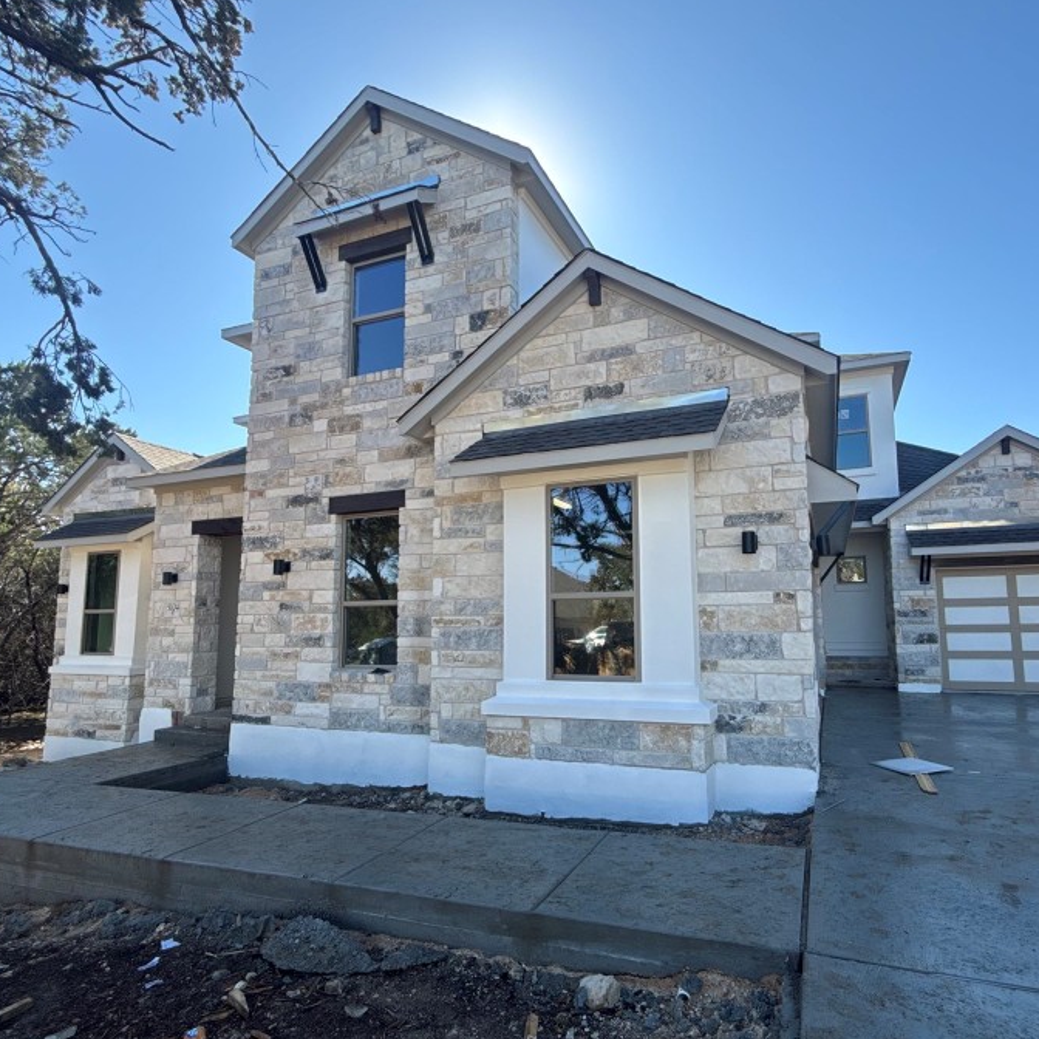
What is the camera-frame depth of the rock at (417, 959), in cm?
347.5
